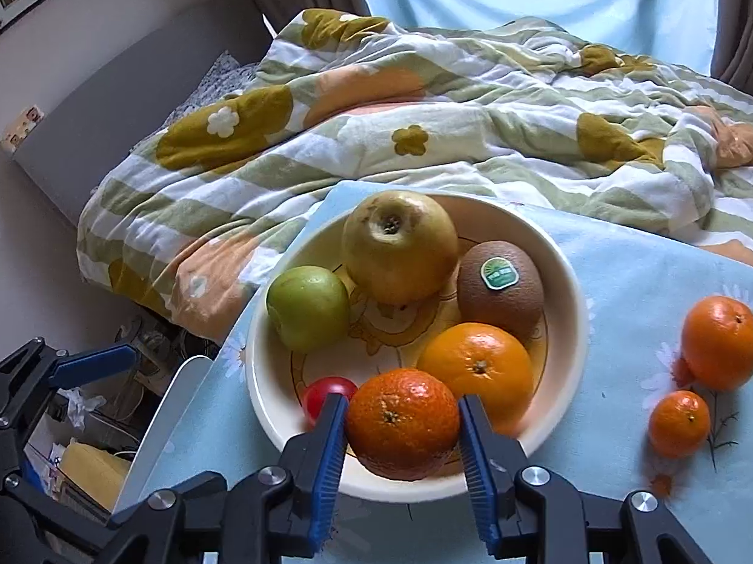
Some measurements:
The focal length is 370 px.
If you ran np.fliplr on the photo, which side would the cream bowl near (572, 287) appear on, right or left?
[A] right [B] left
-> B
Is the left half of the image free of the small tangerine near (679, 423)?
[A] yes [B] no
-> A
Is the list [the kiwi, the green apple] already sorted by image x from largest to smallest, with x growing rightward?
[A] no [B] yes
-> B
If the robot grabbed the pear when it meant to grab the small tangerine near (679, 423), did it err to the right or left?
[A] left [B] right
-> A
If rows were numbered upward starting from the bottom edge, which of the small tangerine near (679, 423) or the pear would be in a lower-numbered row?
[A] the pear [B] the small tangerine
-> B
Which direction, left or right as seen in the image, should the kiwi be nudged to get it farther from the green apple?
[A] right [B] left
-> A
